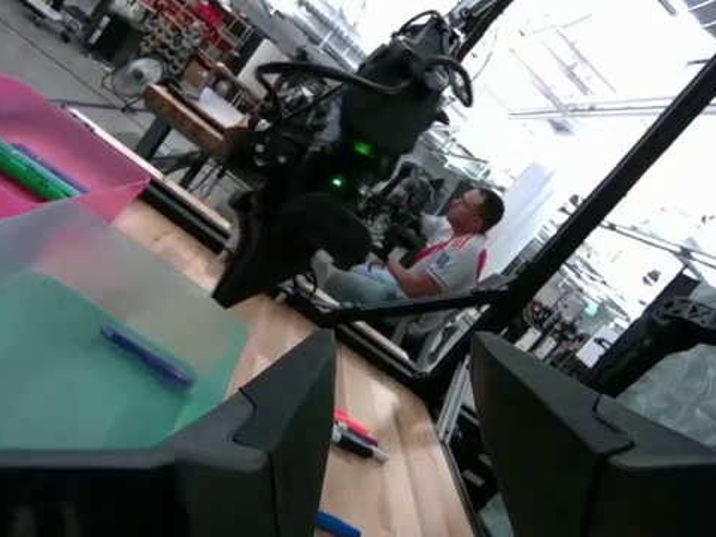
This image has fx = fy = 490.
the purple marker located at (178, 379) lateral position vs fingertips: Left 17.4 centimeters.
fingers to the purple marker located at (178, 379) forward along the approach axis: 26.1 centimeters.
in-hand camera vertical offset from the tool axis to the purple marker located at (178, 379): Down 17.1 centimeters.
